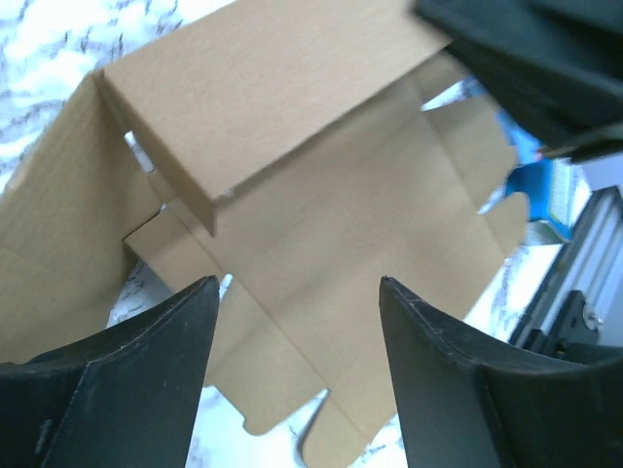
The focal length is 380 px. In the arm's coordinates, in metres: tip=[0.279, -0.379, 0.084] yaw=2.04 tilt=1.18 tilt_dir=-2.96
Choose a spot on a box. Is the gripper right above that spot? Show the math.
Box: at (306, 177)
Spot straight below the gripper: (234, 295)
Error right in the image ≈ 0.036 m
Error up in the image ≈ 0.068 m
Image right, in the arm's axes = (cos(yaw), sin(yaw)) = (cos(2.04), sin(2.04)) = (-0.452, 0.892)
Image up, in the arm's axes = (-sin(yaw), cos(yaw)) = (-0.892, -0.452)
Move = error right × image right + error up × image up = 0.036 × (-0.452, 0.892) + 0.068 × (-0.892, -0.452) = (-0.077, 0.001) m
Target = tip + move = (0.279, -0.379) + (-0.077, 0.001) = (0.202, -0.378) m
Distance to move = √((-0.077)² + 0.001²) = 0.077 m
Lined up (within 0.02 m)? 0.077 ≥ 0.02, so no
